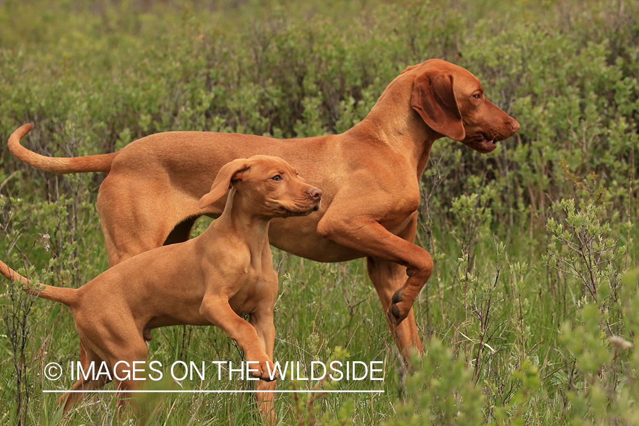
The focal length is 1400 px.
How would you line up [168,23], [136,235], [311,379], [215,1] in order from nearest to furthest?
[311,379] → [136,235] → [168,23] → [215,1]

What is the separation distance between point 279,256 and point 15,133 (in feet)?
11.5

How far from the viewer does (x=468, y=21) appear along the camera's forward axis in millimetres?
21687

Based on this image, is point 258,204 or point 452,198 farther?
point 452,198

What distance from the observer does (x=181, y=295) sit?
694 cm

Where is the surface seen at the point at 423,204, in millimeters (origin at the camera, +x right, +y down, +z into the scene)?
(938, -74, 12633)

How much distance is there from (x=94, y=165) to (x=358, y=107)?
19.6 ft

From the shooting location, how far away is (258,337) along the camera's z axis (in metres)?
6.26

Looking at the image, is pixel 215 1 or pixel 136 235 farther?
pixel 215 1

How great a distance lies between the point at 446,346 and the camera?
26.1ft

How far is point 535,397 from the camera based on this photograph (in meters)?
6.81

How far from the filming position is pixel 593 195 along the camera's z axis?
10.6 meters

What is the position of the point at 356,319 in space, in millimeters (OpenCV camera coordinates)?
(261, 740, 9734)

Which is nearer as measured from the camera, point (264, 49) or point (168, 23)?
point (264, 49)

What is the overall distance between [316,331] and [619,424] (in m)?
4.63

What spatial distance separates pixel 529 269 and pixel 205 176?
382 cm

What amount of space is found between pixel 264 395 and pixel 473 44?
924 cm

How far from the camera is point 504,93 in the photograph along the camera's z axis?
1442 cm

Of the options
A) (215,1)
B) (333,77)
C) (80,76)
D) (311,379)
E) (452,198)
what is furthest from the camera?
(215,1)

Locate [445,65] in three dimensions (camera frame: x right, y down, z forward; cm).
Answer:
(79, -93, 879)

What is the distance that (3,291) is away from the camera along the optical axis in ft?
35.1

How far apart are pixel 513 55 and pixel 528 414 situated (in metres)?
7.85

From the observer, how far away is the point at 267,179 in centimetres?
664
